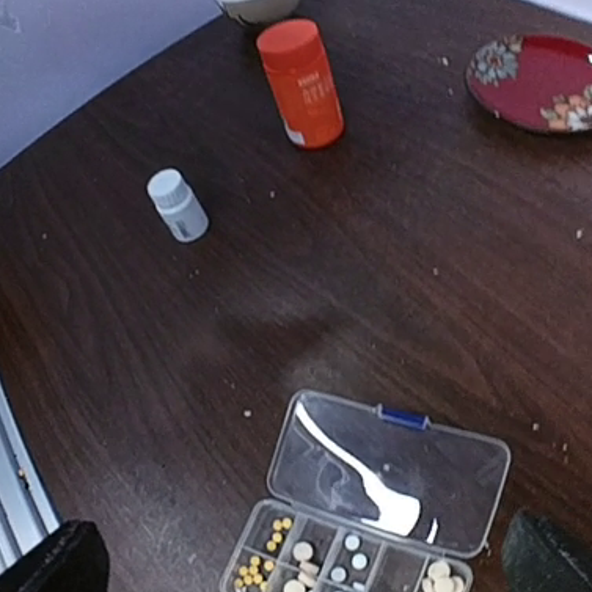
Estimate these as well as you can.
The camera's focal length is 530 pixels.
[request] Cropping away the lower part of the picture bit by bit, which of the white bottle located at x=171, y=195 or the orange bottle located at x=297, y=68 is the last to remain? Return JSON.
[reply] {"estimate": "the orange bottle"}
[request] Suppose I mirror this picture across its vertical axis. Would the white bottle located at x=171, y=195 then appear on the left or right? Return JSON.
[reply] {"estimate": "right"}
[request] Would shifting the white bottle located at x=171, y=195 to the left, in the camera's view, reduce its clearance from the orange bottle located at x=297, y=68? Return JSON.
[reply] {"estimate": "no"}
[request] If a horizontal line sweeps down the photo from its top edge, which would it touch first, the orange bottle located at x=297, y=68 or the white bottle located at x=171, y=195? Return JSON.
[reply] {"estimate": "the orange bottle"}
